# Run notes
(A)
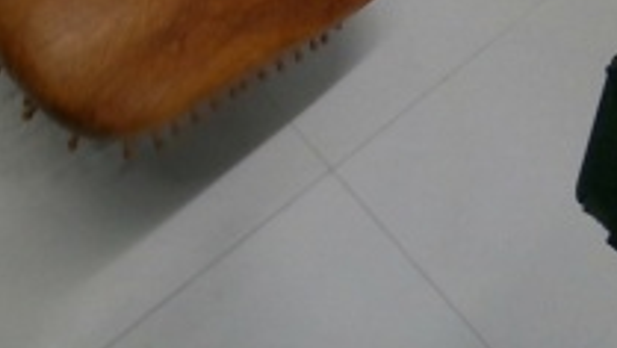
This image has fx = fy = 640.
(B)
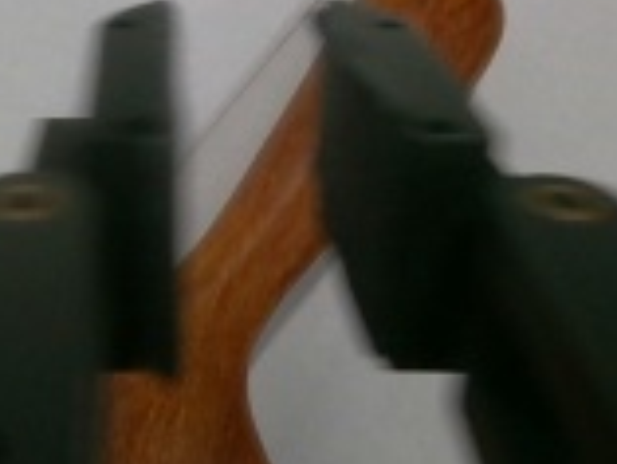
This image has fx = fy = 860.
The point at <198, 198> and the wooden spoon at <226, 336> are 4.2 centimeters apart.
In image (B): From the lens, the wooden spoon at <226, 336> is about 13.8 centimeters away.
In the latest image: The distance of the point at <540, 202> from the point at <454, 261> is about 1.0 centimeters.
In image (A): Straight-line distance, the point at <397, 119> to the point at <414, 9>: 4.7 centimeters.
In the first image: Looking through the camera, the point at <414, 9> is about 24.1 centimeters away.
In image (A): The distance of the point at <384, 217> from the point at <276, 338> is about 5.2 centimeters.
